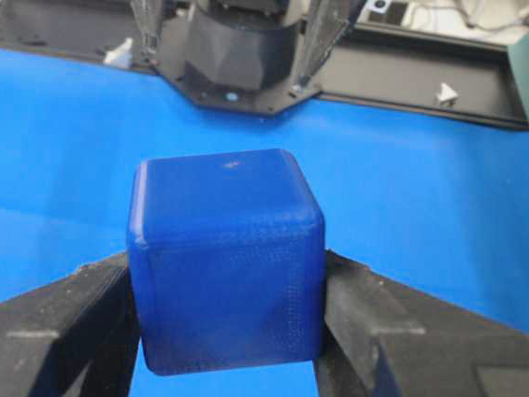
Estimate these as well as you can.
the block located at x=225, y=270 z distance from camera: 12.1 centimetres
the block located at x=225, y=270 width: 3.9 centimetres
